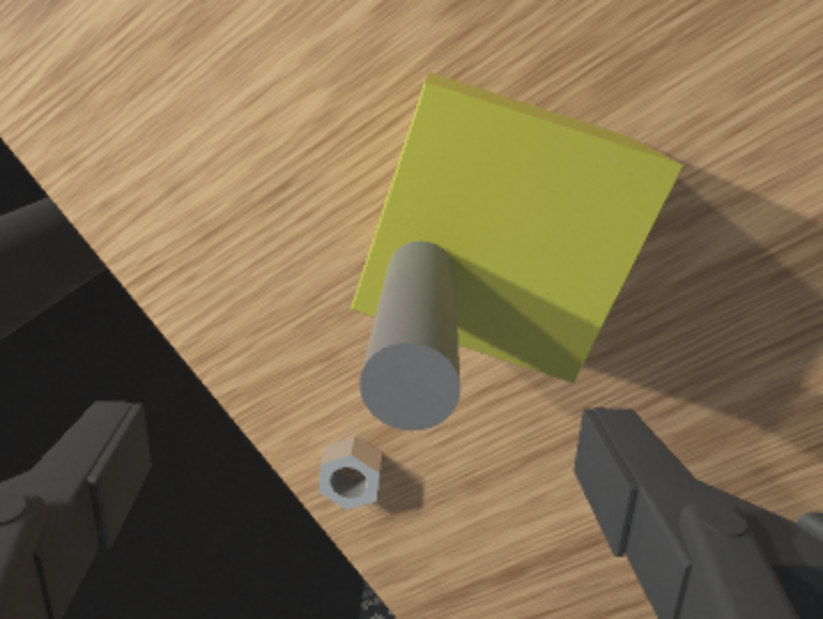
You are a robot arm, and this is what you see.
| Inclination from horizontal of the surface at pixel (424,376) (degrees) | 0 |
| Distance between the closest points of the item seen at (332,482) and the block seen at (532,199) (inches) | 3 |
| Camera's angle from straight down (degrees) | 24 |
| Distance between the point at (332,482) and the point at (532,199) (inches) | 6 |
